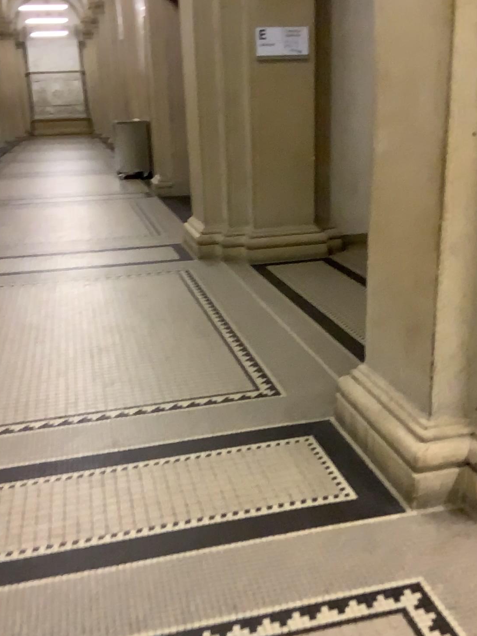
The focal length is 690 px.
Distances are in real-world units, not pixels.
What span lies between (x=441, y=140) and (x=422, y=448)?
0.97 meters

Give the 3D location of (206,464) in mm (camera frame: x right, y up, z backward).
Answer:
(-122, -560, -2636)

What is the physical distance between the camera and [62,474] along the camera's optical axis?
2.59 metres

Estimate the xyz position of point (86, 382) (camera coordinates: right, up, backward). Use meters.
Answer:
(-0.76, -0.32, -3.45)

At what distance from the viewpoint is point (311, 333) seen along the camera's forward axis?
156 inches

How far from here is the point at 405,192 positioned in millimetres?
2236

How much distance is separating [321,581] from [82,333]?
8.49ft

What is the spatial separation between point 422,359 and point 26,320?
290 cm

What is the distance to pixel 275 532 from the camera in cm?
218

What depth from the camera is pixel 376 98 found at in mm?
2227

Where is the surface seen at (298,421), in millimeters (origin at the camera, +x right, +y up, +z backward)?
(255, -443, -2935)

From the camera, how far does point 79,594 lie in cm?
193

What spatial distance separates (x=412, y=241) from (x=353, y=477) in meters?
0.87

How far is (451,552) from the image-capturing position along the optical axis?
2040mm

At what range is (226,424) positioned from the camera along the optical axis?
2934 mm

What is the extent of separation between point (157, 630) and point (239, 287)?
10.9 ft

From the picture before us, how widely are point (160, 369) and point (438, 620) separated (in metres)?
2.09

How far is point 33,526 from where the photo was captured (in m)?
2.26
